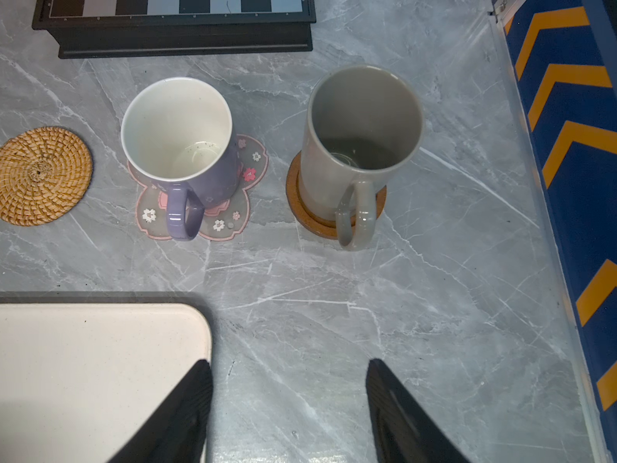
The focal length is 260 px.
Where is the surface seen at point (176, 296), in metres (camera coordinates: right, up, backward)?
(-0.132, -0.060, -0.252)

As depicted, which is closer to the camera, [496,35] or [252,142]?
[252,142]

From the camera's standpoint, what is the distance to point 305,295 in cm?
26.7

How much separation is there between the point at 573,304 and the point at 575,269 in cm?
4.1

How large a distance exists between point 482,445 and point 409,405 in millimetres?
266

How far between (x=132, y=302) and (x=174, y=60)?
27.3 centimetres

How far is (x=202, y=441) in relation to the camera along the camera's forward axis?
84 millimetres

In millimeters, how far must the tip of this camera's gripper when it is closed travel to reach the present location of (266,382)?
176

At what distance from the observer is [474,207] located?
0.309 metres

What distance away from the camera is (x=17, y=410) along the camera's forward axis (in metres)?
0.214

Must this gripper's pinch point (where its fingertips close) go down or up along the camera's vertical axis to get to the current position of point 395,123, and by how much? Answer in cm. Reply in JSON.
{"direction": "up", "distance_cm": 12.8}

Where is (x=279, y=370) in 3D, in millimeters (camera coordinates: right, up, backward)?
(-28, -124, -249)

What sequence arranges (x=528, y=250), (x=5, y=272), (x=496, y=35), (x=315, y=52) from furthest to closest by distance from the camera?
1. (x=496, y=35)
2. (x=315, y=52)
3. (x=528, y=250)
4. (x=5, y=272)

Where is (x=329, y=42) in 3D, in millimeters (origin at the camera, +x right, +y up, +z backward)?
(26, 234, -340)

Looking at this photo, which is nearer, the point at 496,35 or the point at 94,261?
the point at 94,261

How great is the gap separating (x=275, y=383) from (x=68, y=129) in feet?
1.134

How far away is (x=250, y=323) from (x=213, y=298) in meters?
0.044

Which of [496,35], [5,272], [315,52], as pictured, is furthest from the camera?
[496,35]

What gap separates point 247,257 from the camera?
0.268 m

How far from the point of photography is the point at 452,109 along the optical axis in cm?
33.6

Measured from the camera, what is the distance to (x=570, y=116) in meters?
0.349

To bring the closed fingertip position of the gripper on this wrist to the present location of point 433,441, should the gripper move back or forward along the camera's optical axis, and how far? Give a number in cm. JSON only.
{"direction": "back", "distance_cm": 3.2}

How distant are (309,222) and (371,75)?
0.136 metres

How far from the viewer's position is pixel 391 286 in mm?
279

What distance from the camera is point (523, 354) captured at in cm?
28.0

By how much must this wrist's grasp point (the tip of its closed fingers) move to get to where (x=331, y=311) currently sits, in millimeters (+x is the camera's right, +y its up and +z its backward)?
(31, -27, -171)
